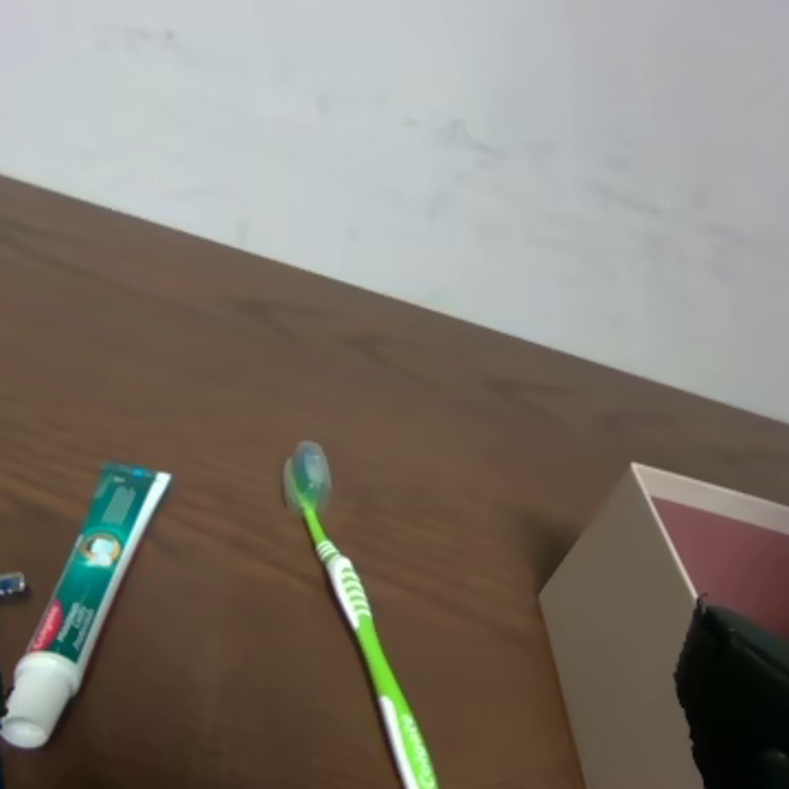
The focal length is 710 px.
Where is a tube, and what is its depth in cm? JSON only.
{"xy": [130, 492], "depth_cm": 32.5}
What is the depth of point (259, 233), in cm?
60.5
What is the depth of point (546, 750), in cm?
28.9
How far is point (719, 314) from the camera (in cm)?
61.6
